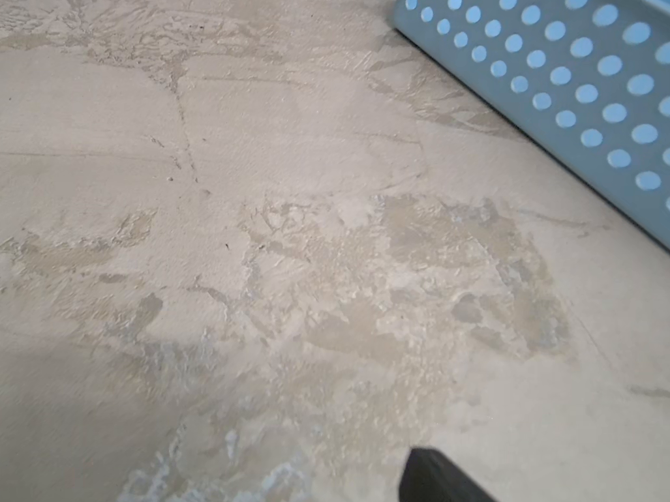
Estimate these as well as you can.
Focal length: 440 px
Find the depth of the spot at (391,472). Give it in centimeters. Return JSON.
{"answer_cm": 16.9}
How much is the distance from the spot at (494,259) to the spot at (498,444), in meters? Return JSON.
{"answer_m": 0.080}
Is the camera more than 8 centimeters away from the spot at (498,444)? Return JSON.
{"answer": true}
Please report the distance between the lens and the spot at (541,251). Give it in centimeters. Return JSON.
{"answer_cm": 24.5}
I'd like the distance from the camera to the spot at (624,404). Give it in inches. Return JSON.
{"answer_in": 8.2}
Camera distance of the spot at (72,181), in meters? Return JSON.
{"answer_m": 0.193}
